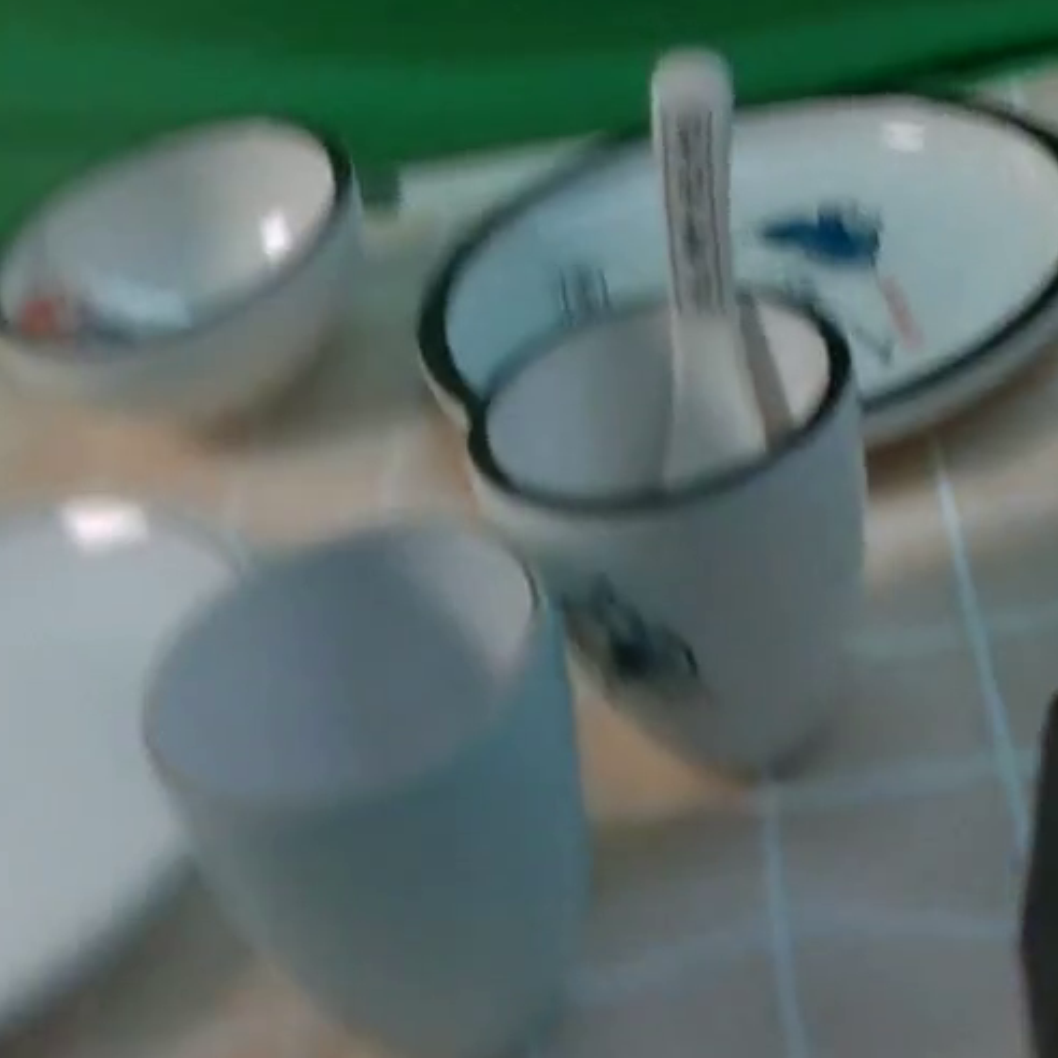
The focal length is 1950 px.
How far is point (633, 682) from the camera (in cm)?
38.2
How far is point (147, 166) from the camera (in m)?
0.611
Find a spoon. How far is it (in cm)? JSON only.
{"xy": [725, 420], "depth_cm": 40.7}
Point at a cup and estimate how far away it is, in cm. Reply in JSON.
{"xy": [362, 732], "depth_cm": 37.2}
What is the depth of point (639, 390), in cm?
41.1
